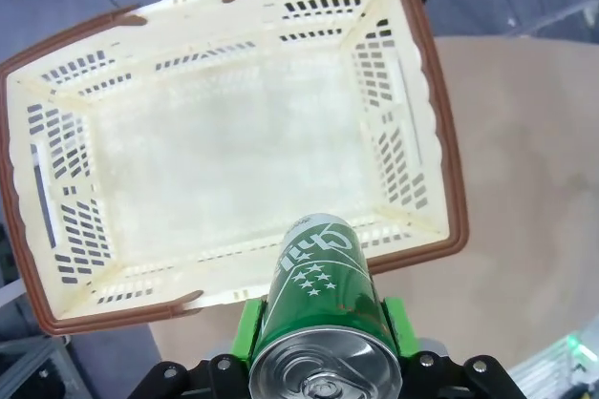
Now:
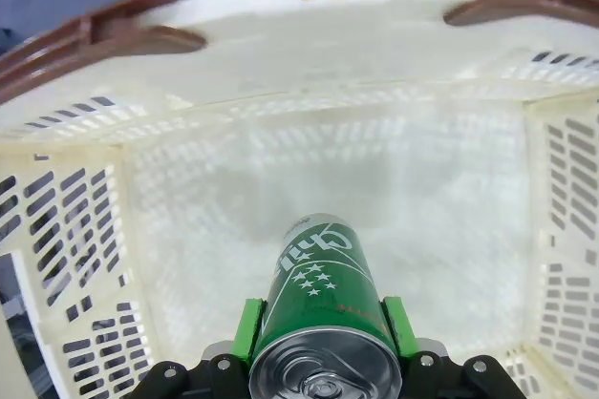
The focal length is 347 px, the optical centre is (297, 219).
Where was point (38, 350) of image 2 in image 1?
[46, 202]
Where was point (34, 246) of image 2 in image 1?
[48, 144]
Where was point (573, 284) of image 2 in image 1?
[382, 142]
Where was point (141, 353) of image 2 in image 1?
[105, 240]
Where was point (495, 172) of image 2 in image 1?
[322, 90]
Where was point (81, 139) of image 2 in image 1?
[74, 91]
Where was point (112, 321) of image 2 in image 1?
[87, 207]
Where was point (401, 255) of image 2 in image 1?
[267, 147]
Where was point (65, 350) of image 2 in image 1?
[60, 209]
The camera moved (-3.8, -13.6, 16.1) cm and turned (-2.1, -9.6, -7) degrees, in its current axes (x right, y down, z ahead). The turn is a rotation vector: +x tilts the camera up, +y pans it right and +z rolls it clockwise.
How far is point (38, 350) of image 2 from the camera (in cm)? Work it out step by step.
In image 1: (46, 202)
Lens distortion: too large to triangulate
Depth by eye ≈ 16.0 cm
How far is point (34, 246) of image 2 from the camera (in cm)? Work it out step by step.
In image 1: (48, 144)
Lens distortion: too large to triangulate
Depth by eye ≈ 16.9 cm
